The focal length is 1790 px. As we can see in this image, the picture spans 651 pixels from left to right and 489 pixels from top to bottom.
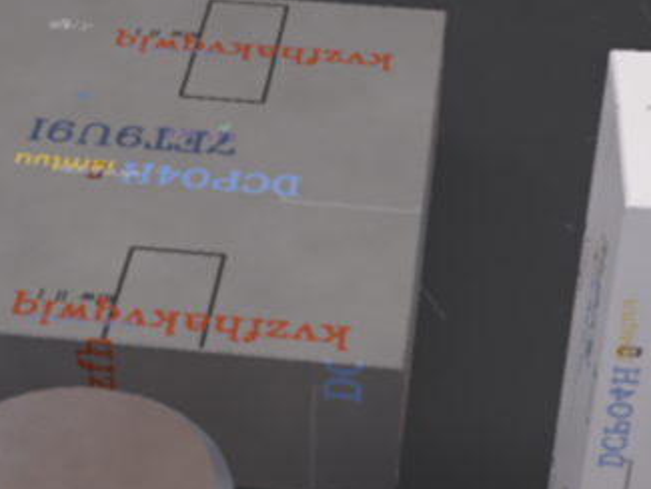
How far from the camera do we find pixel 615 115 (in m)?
0.393

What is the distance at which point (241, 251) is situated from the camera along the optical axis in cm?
54.9

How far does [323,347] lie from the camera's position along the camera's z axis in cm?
51.5

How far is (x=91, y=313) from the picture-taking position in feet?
1.721

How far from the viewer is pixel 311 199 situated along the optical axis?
571 mm

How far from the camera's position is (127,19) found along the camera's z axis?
2.156 ft
